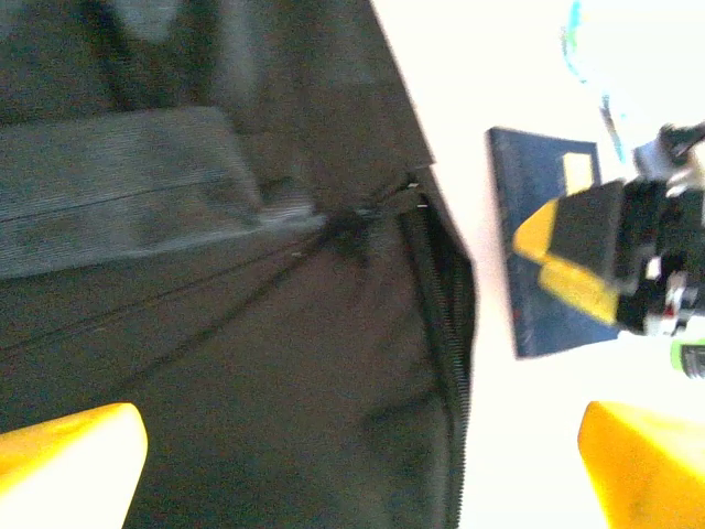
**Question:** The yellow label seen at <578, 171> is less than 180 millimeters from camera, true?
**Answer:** no

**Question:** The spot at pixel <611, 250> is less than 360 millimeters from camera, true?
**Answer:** yes

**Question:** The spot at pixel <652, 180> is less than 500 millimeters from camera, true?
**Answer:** yes

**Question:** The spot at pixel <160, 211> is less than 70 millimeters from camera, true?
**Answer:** no

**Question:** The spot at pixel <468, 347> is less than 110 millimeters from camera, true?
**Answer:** no

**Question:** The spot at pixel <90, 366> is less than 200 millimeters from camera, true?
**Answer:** yes

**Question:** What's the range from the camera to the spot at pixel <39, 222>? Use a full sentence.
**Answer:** From the lens, the spot at pixel <39, 222> is about 123 millimeters away.

